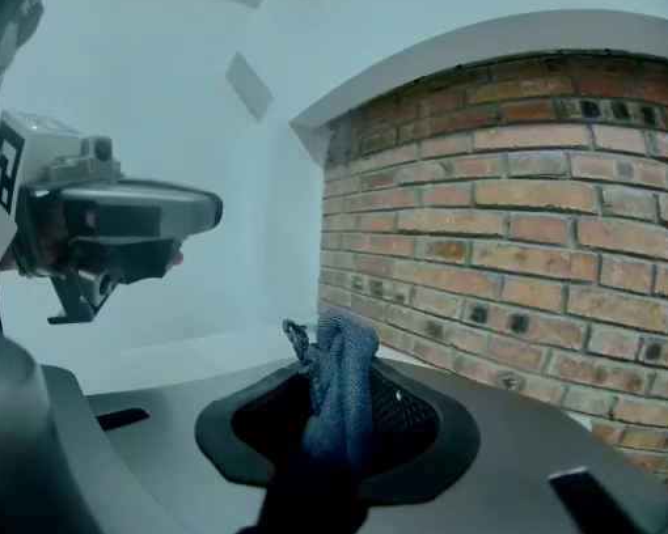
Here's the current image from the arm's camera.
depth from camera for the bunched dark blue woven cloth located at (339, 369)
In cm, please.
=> Roughly 9.7 cm from the viewpoint.
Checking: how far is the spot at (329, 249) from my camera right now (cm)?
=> 66.5 cm, roughly.
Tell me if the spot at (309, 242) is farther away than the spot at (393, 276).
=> yes
